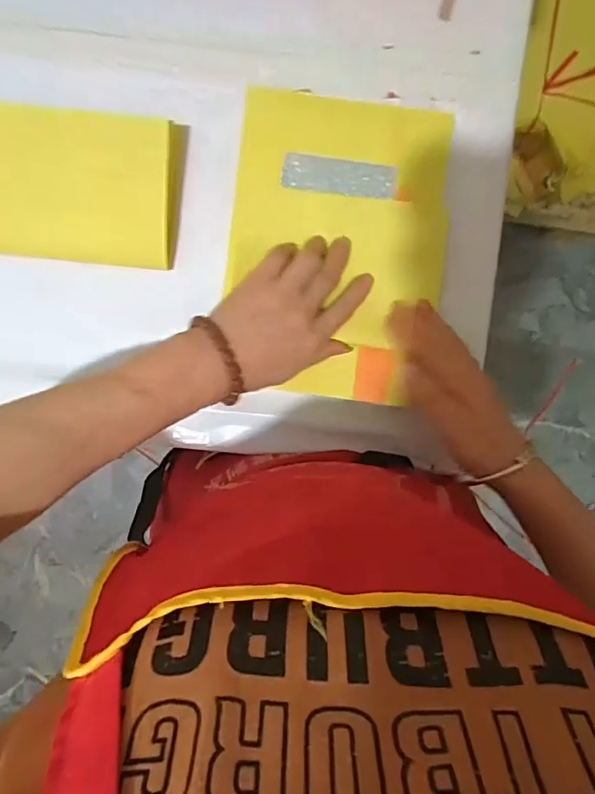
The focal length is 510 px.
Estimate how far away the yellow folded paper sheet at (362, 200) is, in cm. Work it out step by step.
Edge pixels: (354, 101), (321, 396)
Actual size ≈ 23.2 cm
Size in pixels = sqrt((354 - 321)^2 + (396 - 101)^2) = 297 px
Depth = focal length * actual size / size in pixels = 510 * 23.2 / 297 = 39.8 cm
